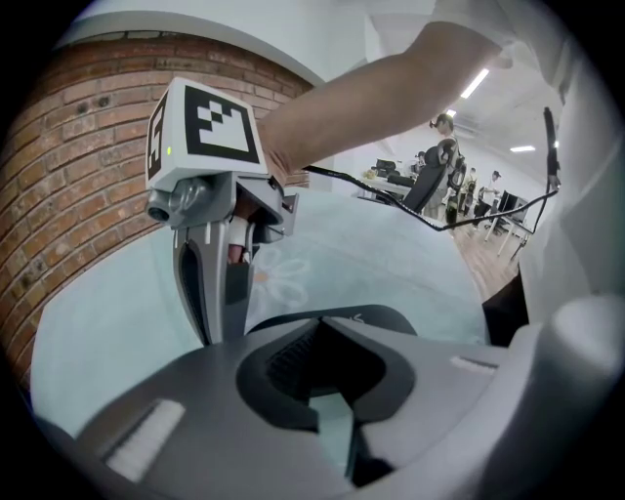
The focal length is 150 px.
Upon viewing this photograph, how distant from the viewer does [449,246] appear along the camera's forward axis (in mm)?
335

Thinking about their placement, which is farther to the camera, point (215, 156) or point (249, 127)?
point (249, 127)

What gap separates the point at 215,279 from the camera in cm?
9.4

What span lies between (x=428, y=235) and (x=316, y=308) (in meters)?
0.413

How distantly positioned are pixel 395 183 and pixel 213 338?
1.835 m

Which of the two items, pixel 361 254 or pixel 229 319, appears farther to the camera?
pixel 361 254

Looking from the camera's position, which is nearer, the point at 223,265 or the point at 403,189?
the point at 223,265

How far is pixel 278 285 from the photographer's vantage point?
0.207 m

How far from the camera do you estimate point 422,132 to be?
11.038 ft

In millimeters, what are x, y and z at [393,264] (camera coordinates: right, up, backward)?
(153, -31, -264)

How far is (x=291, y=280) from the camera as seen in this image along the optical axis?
0.217 meters

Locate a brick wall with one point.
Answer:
(79, 177)

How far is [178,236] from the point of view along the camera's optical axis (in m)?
0.109

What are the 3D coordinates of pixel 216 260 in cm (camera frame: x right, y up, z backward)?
(-6.9, -0.9, -9.4)

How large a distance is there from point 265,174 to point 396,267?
0.264m

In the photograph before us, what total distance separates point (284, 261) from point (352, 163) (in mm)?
1168

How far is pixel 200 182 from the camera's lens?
8.5 cm

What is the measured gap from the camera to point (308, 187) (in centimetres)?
104.1
